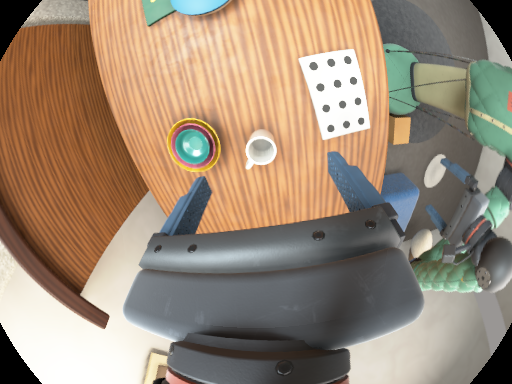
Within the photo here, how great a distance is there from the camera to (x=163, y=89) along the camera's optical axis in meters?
0.36

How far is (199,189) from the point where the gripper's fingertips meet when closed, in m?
0.06

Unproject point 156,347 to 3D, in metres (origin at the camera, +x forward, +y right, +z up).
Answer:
(0.603, -0.589, -0.920)

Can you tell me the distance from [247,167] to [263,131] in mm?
96

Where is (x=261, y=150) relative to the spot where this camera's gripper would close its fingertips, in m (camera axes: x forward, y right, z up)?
(0.299, 0.006, 0.093)

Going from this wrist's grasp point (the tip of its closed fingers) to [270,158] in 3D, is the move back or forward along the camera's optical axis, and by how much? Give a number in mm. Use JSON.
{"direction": "forward", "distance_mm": 243}

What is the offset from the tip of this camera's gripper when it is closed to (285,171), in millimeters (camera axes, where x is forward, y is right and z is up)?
(338, 76, 42)

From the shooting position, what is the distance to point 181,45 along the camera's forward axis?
292mm

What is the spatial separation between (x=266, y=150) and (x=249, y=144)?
6.1 centimetres

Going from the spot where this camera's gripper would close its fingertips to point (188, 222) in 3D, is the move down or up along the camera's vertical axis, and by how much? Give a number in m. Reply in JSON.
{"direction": "down", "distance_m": 0.039}

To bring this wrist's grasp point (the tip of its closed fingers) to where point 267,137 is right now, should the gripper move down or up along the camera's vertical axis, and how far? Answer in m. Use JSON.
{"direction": "up", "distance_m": 0.102}

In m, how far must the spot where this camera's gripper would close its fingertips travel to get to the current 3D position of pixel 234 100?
0.32

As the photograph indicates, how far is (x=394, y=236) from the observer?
0.05 meters

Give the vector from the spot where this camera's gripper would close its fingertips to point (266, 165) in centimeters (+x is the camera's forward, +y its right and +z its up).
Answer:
(33.1, 2.1, 5.8)

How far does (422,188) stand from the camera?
1.35 metres

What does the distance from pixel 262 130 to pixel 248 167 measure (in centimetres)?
9.9

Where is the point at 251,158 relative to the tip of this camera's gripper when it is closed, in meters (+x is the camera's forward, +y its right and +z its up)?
(0.243, -0.019, 0.061)

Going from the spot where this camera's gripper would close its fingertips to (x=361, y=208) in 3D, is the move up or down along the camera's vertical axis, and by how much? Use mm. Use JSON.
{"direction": "down", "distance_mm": 26}

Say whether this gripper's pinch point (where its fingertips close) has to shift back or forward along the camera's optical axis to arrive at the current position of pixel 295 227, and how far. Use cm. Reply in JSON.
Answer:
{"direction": "back", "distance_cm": 8.8}

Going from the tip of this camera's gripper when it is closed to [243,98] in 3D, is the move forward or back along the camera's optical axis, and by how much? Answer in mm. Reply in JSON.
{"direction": "forward", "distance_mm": 227}
